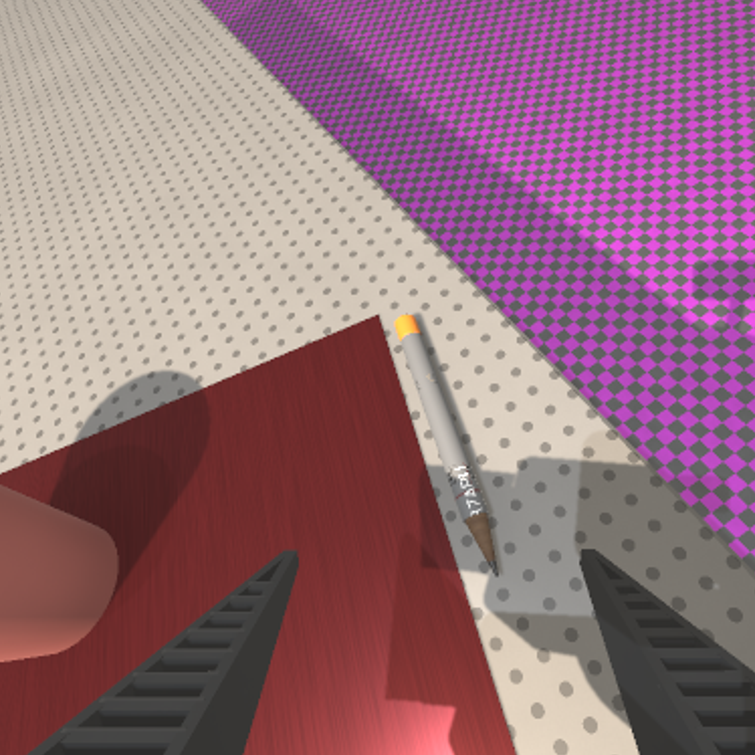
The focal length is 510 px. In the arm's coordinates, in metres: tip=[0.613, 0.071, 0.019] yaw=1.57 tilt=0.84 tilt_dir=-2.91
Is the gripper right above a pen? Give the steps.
Pen: at (447, 437)
Going straight down, the gripper lands at: (476, 581)
Gap right in the picture ≈ -0.007 m
Gap up in the picture ≈ 0.046 m
Picture right, in the arm's axes = (cos(yaw), sin(yaw)) = (cos(1.57), sin(1.57)) = (0.001, 1.000)
Picture up, in the arm's axes = (-sin(yaw), cos(yaw)) = (-1.000, 0.001)
Move = gap right × picture right + gap up × picture up = -0.007 × (0.001, 1.000) + 0.046 × (-1.000, 0.001) = (-0.046, -0.007) m
New position = tip + move = (0.613, 0.071) + (-0.046, -0.007) = (0.567, 0.064) m
Distance to move = √((-0.046)² + (-0.007)²) = 0.047 m
Lined up (within 0.02 m)? 0.047 ≥ 0.02, so no
